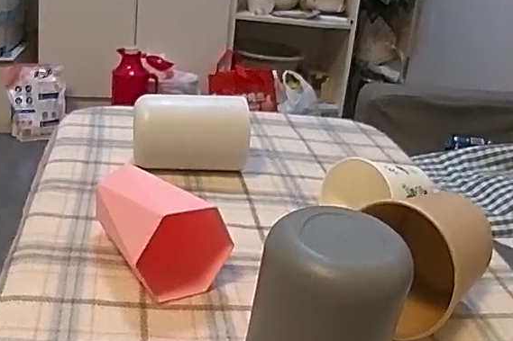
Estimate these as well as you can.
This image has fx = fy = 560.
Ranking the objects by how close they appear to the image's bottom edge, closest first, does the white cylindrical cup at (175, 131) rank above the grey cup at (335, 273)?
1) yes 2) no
2
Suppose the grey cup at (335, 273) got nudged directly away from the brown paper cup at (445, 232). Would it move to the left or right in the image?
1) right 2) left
2
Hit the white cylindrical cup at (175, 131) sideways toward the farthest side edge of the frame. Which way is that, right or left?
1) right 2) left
1
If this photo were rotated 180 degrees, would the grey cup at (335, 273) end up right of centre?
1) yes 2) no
2
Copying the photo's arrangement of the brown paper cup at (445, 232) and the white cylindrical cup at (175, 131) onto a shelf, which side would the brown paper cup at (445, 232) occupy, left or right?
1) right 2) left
1
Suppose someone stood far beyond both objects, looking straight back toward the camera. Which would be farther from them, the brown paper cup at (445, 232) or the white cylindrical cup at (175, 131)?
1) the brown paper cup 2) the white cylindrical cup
1
